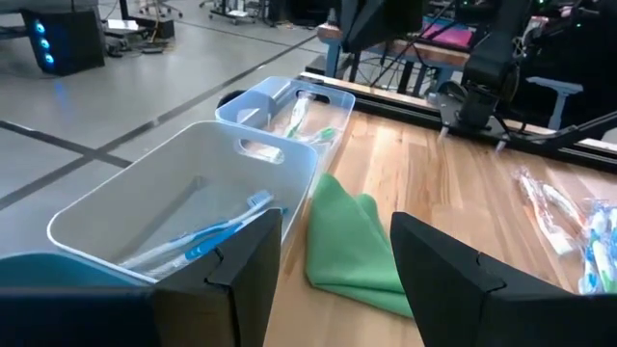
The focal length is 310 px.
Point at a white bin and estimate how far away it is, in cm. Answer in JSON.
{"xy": [185, 187], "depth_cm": 33.7}
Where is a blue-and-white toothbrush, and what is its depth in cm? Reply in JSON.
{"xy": [260, 199], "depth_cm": 34.4}
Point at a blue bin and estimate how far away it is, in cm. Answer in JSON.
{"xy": [31, 269], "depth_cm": 17.4}
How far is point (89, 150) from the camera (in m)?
1.905
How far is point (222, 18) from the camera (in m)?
5.720
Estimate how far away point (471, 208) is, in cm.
41.5
